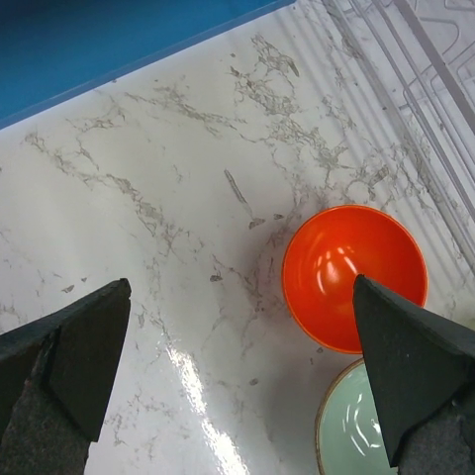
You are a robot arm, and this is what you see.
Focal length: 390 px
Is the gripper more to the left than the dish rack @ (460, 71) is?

yes

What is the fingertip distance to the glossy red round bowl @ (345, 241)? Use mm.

193

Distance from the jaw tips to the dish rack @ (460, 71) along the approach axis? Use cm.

30.3

